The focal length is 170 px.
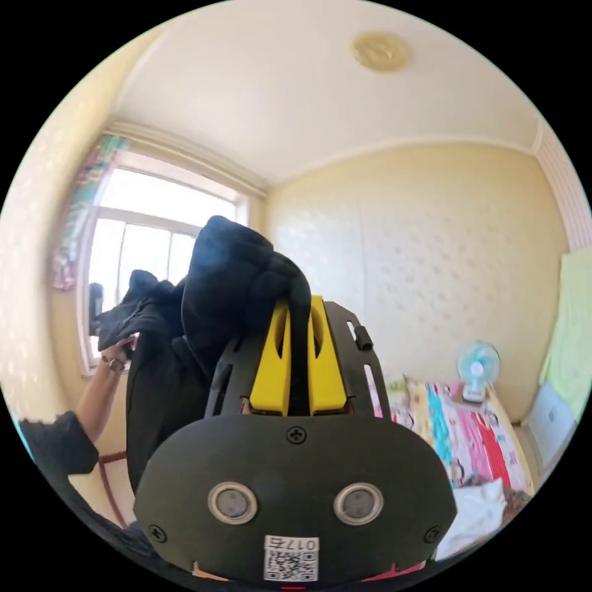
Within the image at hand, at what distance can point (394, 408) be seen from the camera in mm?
1064
